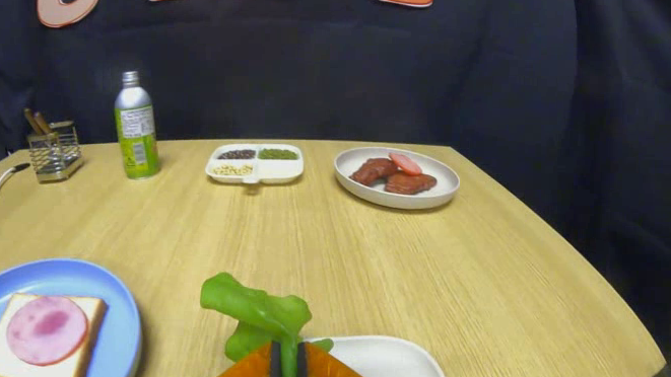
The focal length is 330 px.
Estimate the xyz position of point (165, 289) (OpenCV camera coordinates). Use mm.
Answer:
(-154, 106, 264)

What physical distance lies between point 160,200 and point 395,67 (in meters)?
0.599

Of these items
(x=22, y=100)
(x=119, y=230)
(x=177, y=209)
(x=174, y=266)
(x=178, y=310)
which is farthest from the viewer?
(x=22, y=100)

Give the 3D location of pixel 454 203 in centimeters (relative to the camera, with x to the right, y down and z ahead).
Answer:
(19.1, 2.4, 51.0)

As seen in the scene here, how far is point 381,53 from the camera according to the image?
2.314 ft

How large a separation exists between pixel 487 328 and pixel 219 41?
779 mm

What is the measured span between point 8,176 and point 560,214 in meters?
1.375

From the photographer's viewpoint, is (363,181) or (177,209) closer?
(177,209)

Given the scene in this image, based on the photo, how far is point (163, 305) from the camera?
244 millimetres

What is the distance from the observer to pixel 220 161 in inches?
21.84

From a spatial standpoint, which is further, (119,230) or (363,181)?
(363,181)

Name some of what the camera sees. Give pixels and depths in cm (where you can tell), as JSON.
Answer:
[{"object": "wire holder", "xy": [56, 149]}, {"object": "blue plate", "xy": [117, 340], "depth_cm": 18.8}, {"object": "leafy greens", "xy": [257, 312]}, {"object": "bench", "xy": [494, 279], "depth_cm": 32.4}, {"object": "bottle", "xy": [135, 127], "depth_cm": 45.1}, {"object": "divided dish", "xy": [254, 164], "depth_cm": 54.8}]

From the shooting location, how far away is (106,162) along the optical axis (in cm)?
55.4

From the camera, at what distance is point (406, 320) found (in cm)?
26.0

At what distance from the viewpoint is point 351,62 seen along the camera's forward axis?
28.07 inches

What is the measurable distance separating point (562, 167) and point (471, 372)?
0.778m

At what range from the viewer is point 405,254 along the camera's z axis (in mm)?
362

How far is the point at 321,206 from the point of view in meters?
0.464
